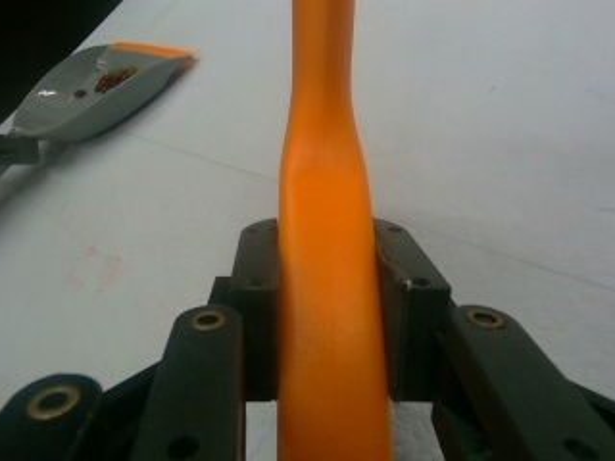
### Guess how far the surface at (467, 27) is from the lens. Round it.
It's about 24 cm away.

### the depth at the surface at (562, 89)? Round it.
Somewhere near 19 cm.

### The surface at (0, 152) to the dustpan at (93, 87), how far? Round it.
Roughly 13 cm in a straight line.

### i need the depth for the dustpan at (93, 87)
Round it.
Roughly 42 cm from the viewpoint.

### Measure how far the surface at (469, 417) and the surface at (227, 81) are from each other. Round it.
Looks like 30 cm.

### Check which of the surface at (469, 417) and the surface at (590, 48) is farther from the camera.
That would be the surface at (590, 48).

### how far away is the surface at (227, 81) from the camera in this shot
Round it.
About 32 cm.

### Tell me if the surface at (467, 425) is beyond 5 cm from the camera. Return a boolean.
true

